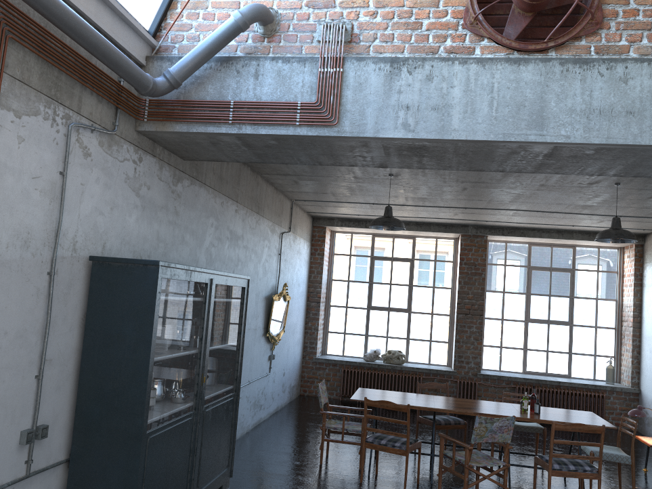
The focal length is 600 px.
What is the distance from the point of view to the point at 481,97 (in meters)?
4.70

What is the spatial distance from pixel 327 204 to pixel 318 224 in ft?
6.02

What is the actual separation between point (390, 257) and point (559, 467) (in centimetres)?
762

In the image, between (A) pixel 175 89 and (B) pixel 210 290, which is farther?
(B) pixel 210 290

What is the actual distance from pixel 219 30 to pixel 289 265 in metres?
6.79

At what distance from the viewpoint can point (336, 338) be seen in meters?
13.8

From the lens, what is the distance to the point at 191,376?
5.29 metres

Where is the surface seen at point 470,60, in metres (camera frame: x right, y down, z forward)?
(1.14, -1.45, 4.74)

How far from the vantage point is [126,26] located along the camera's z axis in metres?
4.86

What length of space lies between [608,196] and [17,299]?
789 centimetres

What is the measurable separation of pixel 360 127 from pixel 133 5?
2135 millimetres

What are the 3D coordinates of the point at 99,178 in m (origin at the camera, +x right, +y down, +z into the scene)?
(-1.76, -0.51, 4.64)

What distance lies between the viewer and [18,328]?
12.5 ft

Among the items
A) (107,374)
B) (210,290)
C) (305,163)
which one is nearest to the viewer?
(107,374)

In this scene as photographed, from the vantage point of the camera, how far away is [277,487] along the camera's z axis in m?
6.62

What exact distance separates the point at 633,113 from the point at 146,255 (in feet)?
13.8

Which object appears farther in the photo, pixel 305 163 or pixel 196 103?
pixel 305 163

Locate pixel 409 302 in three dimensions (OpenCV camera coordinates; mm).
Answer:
(1884, 1310, 13628)

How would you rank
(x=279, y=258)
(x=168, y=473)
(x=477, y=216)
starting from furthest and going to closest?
1. (x=477, y=216)
2. (x=279, y=258)
3. (x=168, y=473)

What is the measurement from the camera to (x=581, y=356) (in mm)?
12936

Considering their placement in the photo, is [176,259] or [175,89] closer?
[175,89]

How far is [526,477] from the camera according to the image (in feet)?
25.9

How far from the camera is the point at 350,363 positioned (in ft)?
42.1
